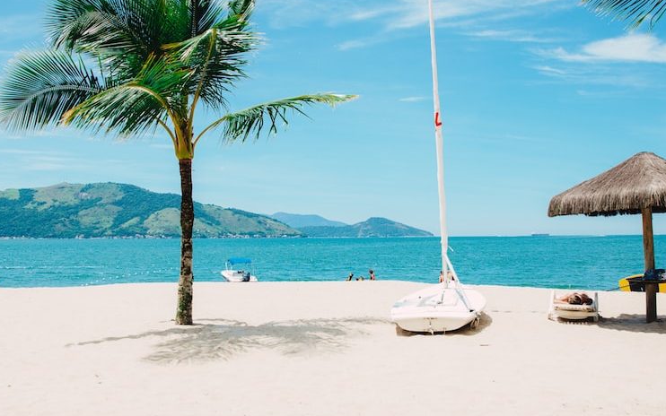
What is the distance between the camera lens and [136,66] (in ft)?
32.7

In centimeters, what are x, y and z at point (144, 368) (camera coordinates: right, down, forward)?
(-245, 208, 718)

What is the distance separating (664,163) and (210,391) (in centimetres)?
907

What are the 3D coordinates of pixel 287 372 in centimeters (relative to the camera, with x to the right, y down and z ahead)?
(-56, 204, 687)

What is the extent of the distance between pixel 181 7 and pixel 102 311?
22.7 ft

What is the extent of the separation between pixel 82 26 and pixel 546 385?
9.20 meters

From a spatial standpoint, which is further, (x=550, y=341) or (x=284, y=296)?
(x=284, y=296)

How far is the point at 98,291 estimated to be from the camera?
1692cm

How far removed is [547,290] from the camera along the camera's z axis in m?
16.9

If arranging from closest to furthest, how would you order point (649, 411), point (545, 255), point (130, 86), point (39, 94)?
point (649, 411) < point (130, 86) < point (39, 94) < point (545, 255)

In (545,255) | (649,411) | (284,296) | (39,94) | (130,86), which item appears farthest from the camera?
(545,255)

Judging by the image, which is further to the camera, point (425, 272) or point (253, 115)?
point (425, 272)

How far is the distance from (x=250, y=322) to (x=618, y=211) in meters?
7.76

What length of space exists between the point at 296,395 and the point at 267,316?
20.3 feet

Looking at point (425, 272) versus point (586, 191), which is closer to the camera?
point (586, 191)

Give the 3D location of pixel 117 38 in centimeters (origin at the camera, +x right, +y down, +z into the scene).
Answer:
(-381, -300, 976)

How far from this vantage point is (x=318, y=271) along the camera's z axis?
2218 inches

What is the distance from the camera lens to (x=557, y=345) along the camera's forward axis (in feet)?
27.9

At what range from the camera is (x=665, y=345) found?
851cm

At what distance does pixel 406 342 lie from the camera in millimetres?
8800

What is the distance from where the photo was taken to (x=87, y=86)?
9.80 m

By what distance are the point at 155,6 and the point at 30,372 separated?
20.4 ft

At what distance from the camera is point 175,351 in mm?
8128
